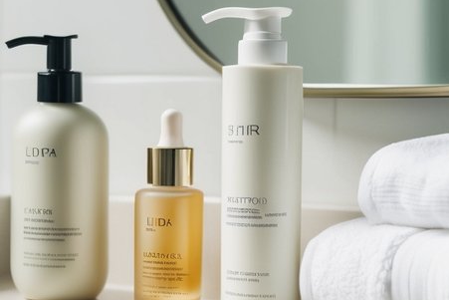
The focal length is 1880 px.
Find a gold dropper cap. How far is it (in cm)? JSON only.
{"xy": [170, 153], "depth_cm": 117.9}
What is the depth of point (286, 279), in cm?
114.4
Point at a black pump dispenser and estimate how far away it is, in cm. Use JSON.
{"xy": [57, 69], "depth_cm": 123.3}
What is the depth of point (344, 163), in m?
1.278
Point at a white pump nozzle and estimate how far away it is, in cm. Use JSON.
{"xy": [256, 33], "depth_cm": 115.2}
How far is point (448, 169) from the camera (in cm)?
108.1
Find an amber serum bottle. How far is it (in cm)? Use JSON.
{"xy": [169, 228], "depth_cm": 117.7}
